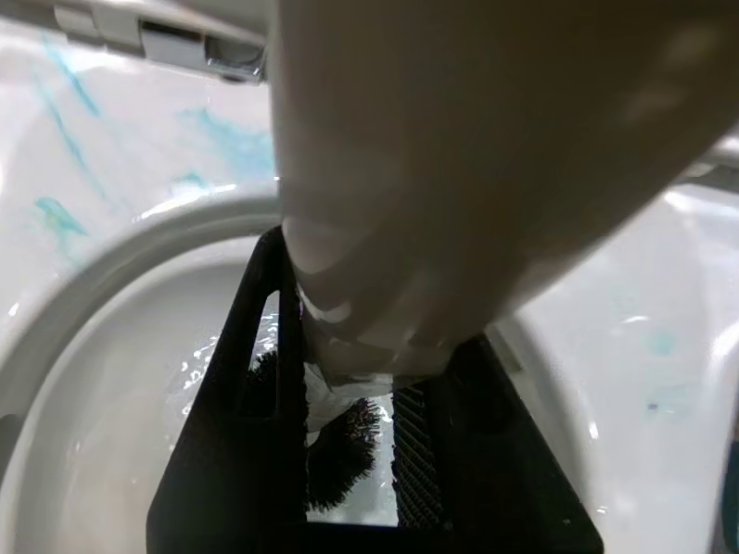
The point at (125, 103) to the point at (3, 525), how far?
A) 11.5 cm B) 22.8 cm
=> B) 22.8 cm
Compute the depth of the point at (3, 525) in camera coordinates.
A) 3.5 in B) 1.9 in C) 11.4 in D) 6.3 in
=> C) 11.4 in
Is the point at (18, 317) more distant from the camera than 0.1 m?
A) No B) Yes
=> B) Yes
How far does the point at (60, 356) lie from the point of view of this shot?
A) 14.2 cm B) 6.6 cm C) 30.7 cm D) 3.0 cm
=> C) 30.7 cm
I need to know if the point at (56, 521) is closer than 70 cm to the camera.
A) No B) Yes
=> B) Yes
